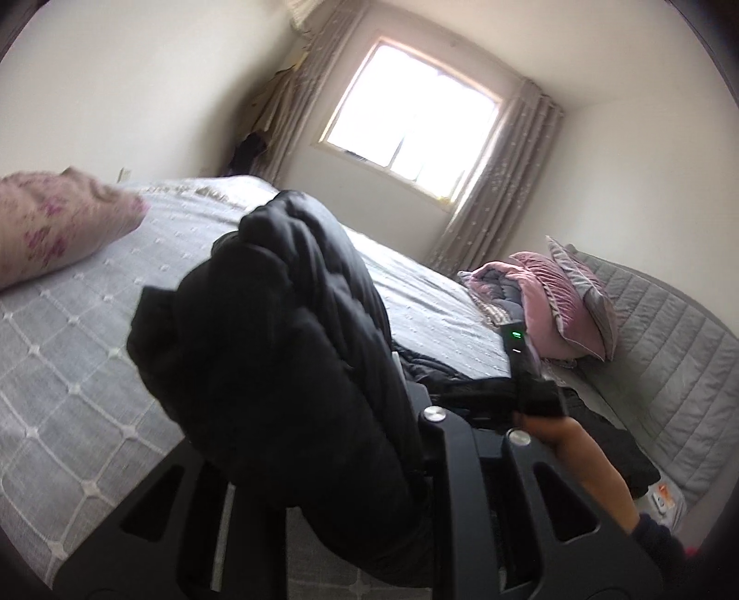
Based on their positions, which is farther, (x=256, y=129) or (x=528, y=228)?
(x=528, y=228)

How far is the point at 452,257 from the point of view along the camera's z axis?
100.59 inches

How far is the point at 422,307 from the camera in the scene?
34.59 inches

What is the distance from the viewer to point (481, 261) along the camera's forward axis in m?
2.557

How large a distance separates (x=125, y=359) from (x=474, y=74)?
3232 millimetres

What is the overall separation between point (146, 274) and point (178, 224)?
255 mm

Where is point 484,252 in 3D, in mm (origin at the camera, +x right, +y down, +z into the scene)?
(1231, -394, 2534)

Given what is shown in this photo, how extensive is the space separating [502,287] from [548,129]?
7.678ft

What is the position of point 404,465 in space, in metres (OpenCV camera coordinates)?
(0.012, 0.046, 0.064)

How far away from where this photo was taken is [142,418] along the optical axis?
0.594 feet

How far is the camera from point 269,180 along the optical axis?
2.237 meters

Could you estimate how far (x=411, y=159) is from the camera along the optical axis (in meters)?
2.510

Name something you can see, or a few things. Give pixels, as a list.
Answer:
- floral pillow (56,226)
- grey padded headboard (670,369)
- bed (69,369)
- jacket (287,346)

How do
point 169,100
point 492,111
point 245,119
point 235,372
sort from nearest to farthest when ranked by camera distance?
1. point 235,372
2. point 169,100
3. point 245,119
4. point 492,111

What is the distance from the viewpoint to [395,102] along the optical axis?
7.496ft

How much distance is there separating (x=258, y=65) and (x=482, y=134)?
2.203 metres

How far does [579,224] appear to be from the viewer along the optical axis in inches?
64.99

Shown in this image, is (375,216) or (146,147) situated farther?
(375,216)
